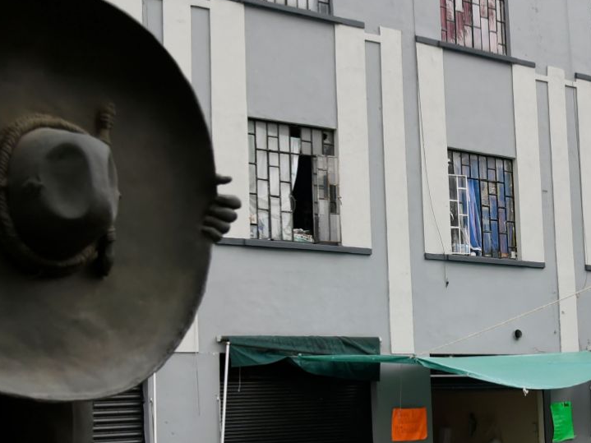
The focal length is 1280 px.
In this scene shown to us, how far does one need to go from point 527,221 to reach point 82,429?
16.6 metres

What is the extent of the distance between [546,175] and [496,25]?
8.09 feet

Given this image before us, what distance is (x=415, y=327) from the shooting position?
58.9ft

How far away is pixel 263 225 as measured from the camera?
54.5 feet

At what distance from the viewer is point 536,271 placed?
64.2ft

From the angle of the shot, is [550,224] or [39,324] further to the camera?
[550,224]

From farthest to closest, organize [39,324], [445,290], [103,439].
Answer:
[445,290]
[103,439]
[39,324]

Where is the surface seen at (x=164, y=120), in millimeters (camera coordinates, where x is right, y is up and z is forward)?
(-331, 260, 3386)

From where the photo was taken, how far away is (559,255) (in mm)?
19877

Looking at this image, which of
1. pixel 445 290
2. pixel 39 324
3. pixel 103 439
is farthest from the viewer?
pixel 445 290

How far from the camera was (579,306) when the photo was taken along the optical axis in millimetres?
20182

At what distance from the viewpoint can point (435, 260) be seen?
18.2 m

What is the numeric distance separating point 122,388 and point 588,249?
18097 millimetres

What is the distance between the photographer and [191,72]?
1596 centimetres

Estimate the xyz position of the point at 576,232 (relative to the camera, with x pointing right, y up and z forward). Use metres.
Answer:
(4.49, -0.17, 20.22)

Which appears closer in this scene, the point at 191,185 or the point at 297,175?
the point at 191,185

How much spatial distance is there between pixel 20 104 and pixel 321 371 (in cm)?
1325

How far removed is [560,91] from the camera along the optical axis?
2021cm

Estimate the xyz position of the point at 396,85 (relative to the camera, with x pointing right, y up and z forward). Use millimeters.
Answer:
(1413, 1903, 17983)

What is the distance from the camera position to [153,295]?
10.8 feet

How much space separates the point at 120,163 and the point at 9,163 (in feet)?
1.20

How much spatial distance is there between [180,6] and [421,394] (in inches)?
245

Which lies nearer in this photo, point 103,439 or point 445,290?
point 103,439
